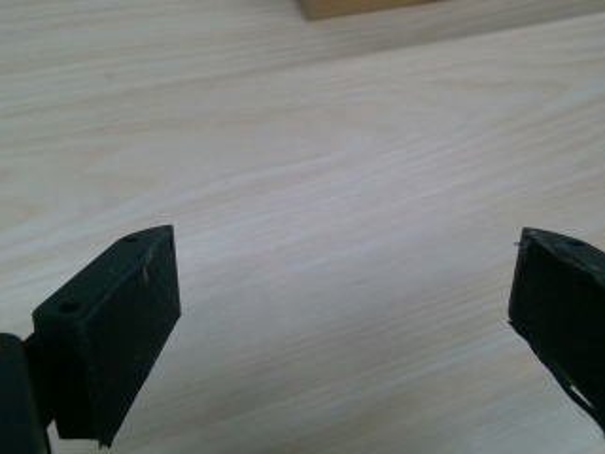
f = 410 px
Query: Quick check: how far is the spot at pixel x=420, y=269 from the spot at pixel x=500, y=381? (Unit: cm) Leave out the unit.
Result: 4.3
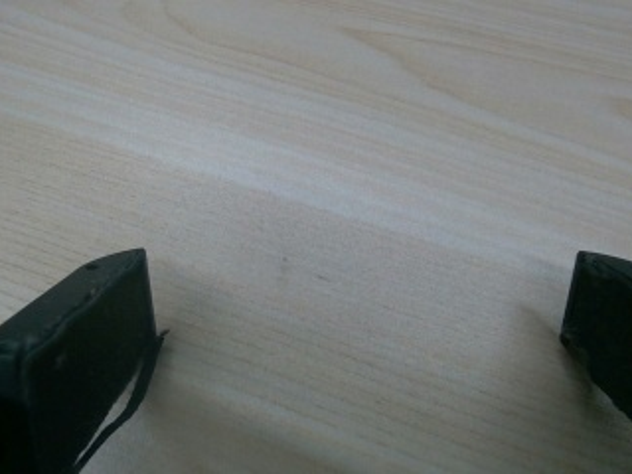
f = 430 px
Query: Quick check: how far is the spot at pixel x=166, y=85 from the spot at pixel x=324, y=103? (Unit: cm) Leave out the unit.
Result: 4.9
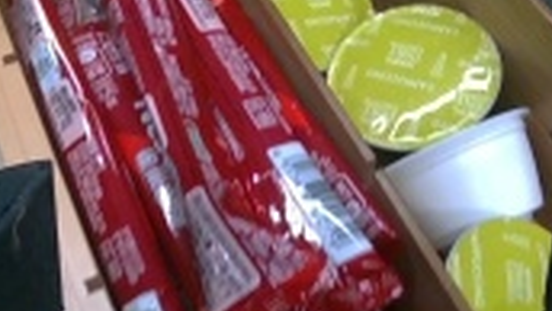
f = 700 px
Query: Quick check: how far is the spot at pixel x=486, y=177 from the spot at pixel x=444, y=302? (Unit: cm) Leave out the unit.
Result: 5.1
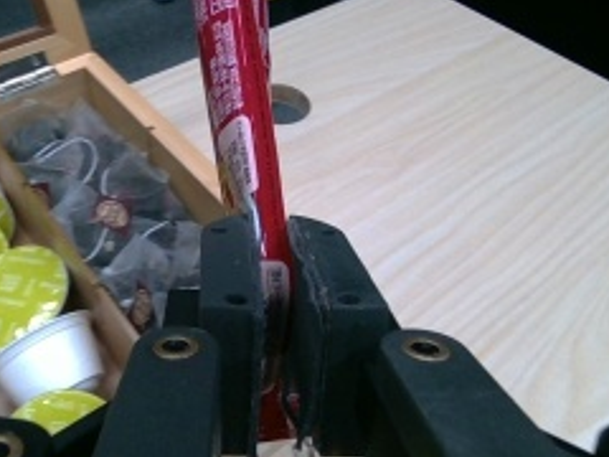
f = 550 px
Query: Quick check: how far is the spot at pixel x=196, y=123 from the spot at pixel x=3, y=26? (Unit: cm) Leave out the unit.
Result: 139.4
